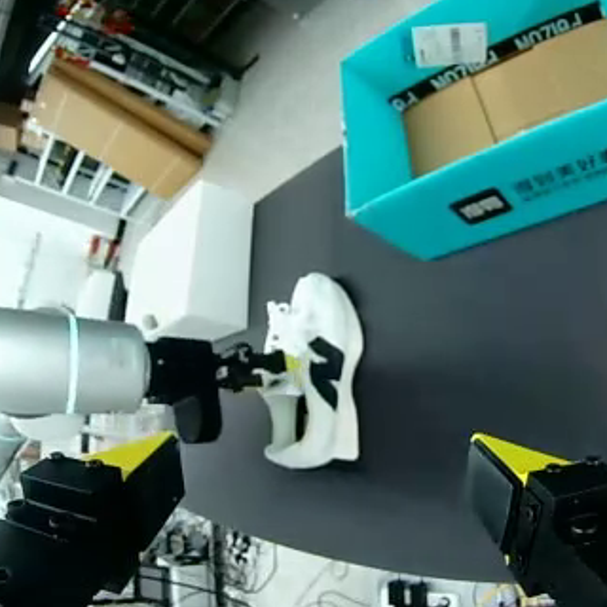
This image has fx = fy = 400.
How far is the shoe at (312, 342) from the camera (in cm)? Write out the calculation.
Actual size ≈ 27.6 cm
Edges: (308, 468), (315, 274)
Size in pixels = √((315 - 308)² + (468 - 274)²) = 194 px
Depth = focal length · actual size / size in pixels = 400 · 27.6 / 194 = 56.9 cm
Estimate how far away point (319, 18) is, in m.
2.685
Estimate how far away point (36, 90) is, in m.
3.142
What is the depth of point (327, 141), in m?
2.099
